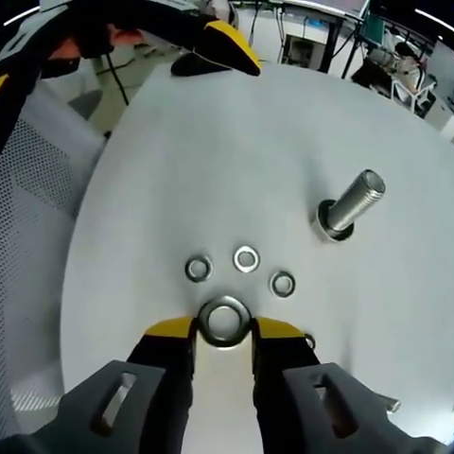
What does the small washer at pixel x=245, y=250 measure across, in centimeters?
1.8 cm.
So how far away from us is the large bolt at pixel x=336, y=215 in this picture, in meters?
0.123 m.
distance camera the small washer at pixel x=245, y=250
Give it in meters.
0.143 m.
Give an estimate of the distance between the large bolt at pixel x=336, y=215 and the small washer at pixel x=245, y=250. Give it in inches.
2.8 in.
